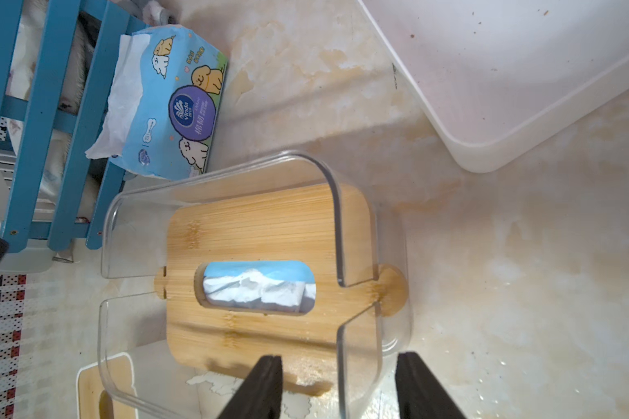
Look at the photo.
**Which object has less sideways clearance from the picture's right border, the blue crib at pixel (x=39, y=109) or the boxed light-blue tissue pack at pixel (x=170, y=72)?**
the boxed light-blue tissue pack

**Asked to hand over the right-hand one of the two as seen in the picture, which would you give, the boxed light-blue tissue pack at pixel (x=170, y=72) or the blue crib at pixel (x=39, y=109)?**
the boxed light-blue tissue pack

